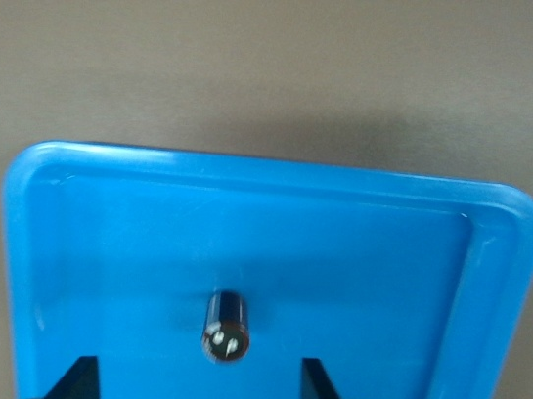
1. Would the NumPy slice img[:, :img.shape[1] // 2] include the part of the blue tray at (388, 276)?
No.
2. Pushed sideways the short way to the frame's border, which border does the blue tray at (388, 276) hit, right or left?
Right.
